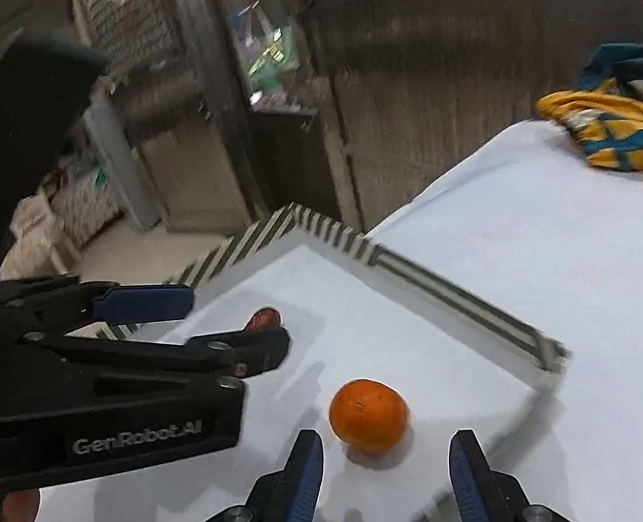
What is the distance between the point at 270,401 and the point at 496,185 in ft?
0.90

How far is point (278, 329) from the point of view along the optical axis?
0.16 meters

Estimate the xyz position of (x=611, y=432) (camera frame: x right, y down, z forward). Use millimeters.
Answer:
(134, 74, 130)

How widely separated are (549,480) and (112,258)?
9.383ft

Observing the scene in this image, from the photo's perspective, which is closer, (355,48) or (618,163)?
(618,163)

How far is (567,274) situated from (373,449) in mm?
175

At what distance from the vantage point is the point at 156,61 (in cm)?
160.3

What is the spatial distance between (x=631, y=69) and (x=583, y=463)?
1.673 ft

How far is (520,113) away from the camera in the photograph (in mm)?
615

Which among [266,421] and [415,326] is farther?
[415,326]

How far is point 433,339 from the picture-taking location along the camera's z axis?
20.4cm

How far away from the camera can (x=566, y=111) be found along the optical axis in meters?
0.34

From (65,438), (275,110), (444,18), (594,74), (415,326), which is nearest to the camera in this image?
(65,438)

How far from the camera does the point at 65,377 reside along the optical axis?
73 millimetres

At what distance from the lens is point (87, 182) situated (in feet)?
8.93

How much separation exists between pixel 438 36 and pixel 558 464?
2.534 ft

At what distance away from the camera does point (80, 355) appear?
9.3 centimetres

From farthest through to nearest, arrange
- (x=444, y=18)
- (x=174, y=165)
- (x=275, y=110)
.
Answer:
(x=174, y=165), (x=275, y=110), (x=444, y=18)

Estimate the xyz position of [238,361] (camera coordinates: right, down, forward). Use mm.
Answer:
(-29, 33, 129)

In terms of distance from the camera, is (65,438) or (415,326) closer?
(65,438)

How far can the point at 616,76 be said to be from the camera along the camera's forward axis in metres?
0.37

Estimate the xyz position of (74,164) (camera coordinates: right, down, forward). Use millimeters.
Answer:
(-2950, -1304, 3905)

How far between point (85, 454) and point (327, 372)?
0.15 metres
